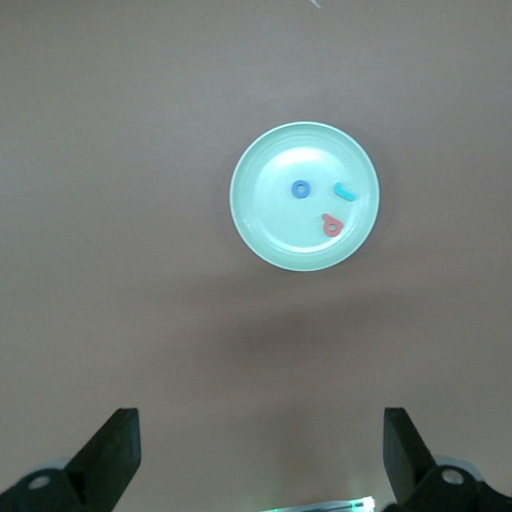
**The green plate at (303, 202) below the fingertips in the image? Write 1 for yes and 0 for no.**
0

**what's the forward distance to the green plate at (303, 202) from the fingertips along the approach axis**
Around 0.419 meters

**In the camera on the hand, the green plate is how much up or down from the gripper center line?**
0.107 meters up

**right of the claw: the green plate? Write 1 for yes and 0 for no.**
1

